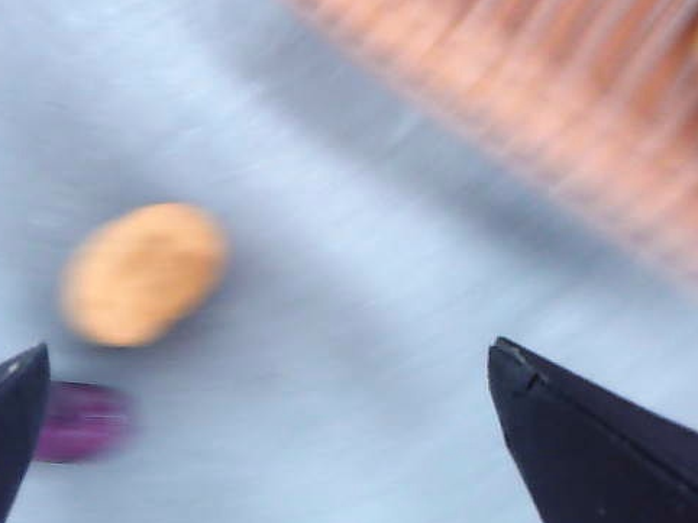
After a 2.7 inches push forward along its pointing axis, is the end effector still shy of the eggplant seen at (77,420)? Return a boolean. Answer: true
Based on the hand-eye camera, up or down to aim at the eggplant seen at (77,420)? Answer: down
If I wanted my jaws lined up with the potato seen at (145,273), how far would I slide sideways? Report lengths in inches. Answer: left by 2.6 inches
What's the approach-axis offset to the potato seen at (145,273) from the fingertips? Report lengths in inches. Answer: 8.0 inches
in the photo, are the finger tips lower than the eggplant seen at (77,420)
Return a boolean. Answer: false
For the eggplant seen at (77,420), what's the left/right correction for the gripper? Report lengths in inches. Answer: left by 3.8 inches
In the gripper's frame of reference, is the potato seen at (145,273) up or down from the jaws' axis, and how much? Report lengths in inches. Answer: down by 2.8 inches
